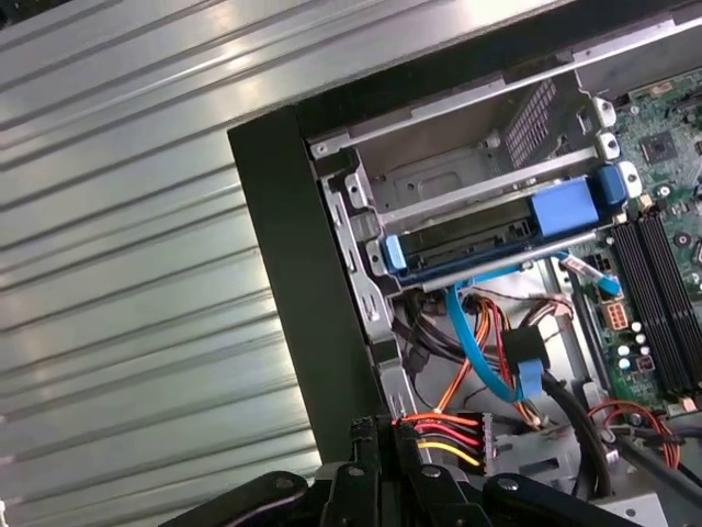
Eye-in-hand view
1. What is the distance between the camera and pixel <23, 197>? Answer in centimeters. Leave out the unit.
43.1
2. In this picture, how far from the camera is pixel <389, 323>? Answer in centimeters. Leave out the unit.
20.5
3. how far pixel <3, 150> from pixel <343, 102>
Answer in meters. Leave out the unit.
0.420
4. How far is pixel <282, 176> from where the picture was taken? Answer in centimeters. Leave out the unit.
20.8
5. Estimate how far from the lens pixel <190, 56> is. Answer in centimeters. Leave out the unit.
41.0
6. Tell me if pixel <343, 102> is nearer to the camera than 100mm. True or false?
False
